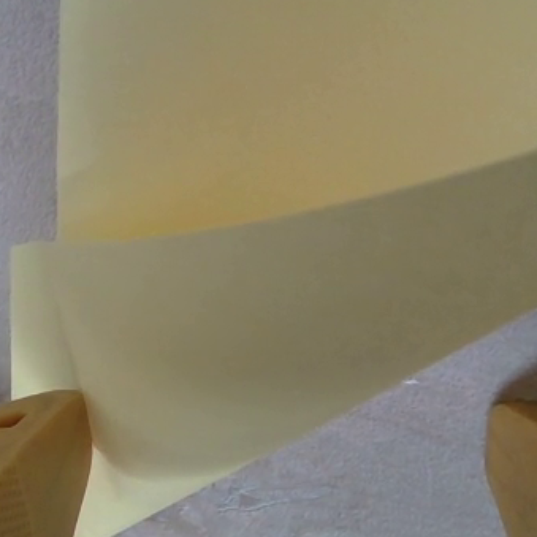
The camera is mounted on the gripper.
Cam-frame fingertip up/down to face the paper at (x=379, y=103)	Up.
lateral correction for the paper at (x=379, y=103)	Right by 0.4 in.
